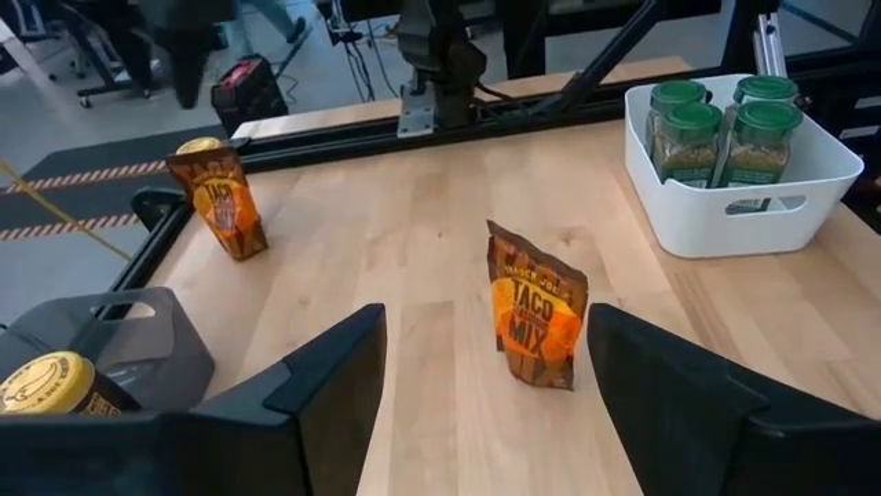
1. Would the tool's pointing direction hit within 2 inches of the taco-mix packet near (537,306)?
No
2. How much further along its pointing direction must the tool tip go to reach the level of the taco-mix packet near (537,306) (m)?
Around 0.164 meters forward.
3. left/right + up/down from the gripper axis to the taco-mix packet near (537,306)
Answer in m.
Shift 0.050 meters right and 0.076 meters down.
